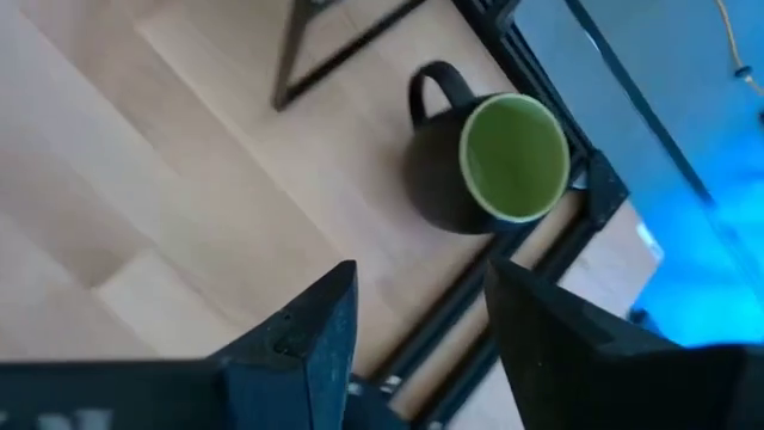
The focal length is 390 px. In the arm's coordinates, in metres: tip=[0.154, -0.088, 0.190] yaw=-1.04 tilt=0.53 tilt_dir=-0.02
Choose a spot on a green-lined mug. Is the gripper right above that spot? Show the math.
Green-lined mug: at (490, 161)
Going straight down, the gripper lands at: (419, 281)
Error right in the picture ≈ 0.123 m
Error up in the picture ≈ 0.076 m
Picture right, in the arm's axes = (cos(yaw), sin(yaw)) = (cos(-1.04), sin(-1.04)) = (0.506, -0.862)
Picture up, in the arm's axes = (-sin(yaw), cos(yaw)) = (0.862, 0.506)
Move = error right × picture right + error up × picture up = 0.123 × (0.506, -0.862) + 0.076 × (0.862, 0.506) = (0.128, -0.068) m
Target = tip + move = (0.154, -0.088) + (0.128, -0.068) = (0.282, -0.156) m
Length of the move = √(0.128² + (-0.068)²) = 0.145 m
Lined up (within 0.02 m)? 0.145 ≥ 0.02, so no
